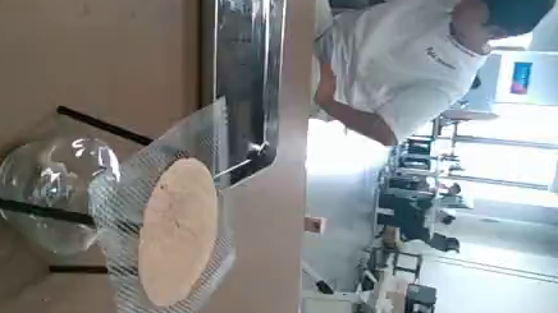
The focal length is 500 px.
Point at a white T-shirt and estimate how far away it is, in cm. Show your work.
Pixel: (402, 69)
Endpoints: (365, 11), (455, 100)
Apparent size = √((455 - 365)² + (100 - 11)²) = 127 px
Actual size ≈ 41.7 cm
Distance from the camera = focal length × actual size / apparent size = 500 × 41.7 / 127 = 164.2 cm
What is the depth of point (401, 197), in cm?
592.1
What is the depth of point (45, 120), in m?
0.34
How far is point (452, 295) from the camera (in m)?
5.40
